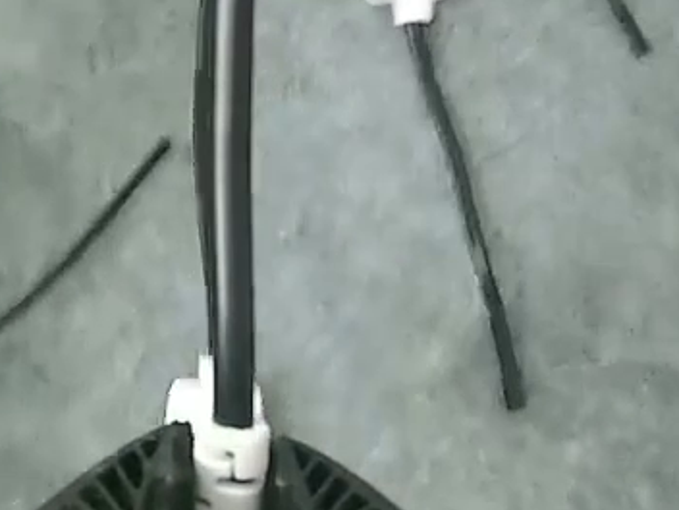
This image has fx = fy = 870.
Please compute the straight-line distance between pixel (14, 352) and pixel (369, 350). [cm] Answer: about 11.2 centimeters
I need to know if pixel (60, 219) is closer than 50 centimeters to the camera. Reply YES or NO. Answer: YES
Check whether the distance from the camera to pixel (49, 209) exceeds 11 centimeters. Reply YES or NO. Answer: YES
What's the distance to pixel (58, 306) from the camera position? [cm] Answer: about 26.9 centimeters
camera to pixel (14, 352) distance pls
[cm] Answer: about 26.6 centimeters
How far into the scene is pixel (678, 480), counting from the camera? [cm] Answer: about 28.3 centimeters
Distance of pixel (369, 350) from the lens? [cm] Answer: about 27.7 centimeters
